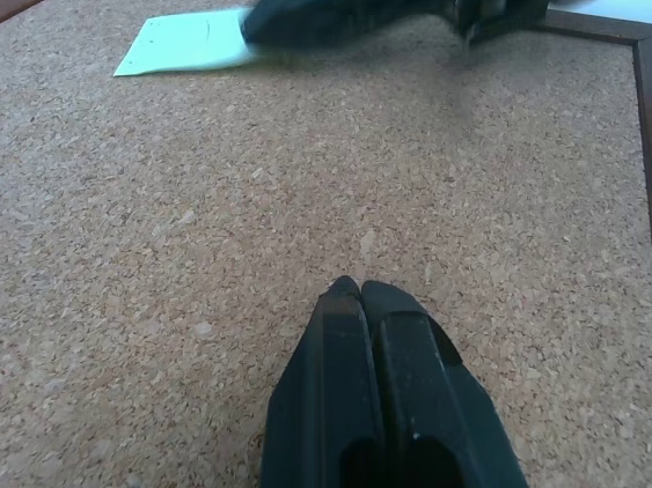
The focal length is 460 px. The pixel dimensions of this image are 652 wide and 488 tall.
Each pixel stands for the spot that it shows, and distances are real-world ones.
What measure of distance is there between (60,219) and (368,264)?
3.31 inches

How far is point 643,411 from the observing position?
91 millimetres

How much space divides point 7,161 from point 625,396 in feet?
0.577

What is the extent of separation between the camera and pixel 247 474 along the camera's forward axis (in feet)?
0.271

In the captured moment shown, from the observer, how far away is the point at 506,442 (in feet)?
0.202

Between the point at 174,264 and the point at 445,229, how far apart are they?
0.071 m

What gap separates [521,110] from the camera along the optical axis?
159 mm

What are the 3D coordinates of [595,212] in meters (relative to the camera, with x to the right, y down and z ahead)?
(0.075, -0.009, 0.128)

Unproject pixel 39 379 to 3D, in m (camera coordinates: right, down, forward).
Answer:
(-0.060, 0.029, 0.093)

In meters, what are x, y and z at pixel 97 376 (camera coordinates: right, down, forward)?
(-0.048, 0.028, 0.094)

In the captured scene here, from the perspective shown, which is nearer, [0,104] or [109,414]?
[109,414]

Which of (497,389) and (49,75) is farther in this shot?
(49,75)

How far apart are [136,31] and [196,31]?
0.026 m

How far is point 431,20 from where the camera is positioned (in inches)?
8.07

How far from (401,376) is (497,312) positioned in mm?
50

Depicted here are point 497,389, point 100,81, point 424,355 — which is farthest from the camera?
point 100,81

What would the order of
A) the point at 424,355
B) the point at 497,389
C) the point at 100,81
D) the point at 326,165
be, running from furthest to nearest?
the point at 100,81 → the point at 326,165 → the point at 497,389 → the point at 424,355

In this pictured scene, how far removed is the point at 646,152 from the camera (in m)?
0.144

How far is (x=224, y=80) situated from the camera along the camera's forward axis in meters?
0.170

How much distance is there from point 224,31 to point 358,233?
0.126 m

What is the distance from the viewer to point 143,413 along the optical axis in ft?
0.293

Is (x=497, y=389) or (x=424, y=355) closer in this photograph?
(x=424, y=355)

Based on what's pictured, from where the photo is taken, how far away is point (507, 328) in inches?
4.07
